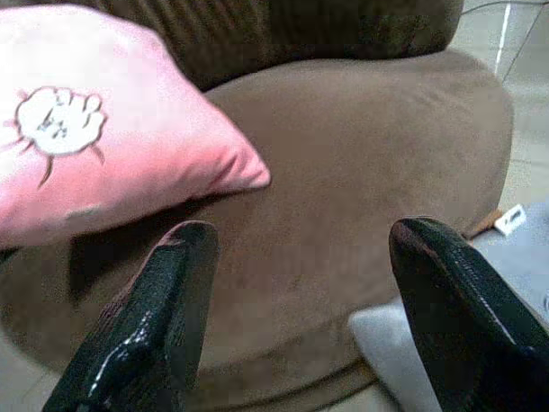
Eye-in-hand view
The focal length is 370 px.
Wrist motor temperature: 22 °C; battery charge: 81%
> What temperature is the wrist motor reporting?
The wrist motor is reporting 22 °C.
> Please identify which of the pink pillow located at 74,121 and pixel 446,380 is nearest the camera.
pixel 446,380
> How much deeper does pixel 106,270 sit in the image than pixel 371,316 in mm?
69
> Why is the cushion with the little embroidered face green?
It isn't green; the cushion with the embroidered face is pink.
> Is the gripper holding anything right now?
No, its two fingers are open with nothing held between them.
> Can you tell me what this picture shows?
A gripper's two dark fingers reach over a brown padded seat with a pink pillow on the left and a pale grey fabric item at the lower right, on a light tiled floor.
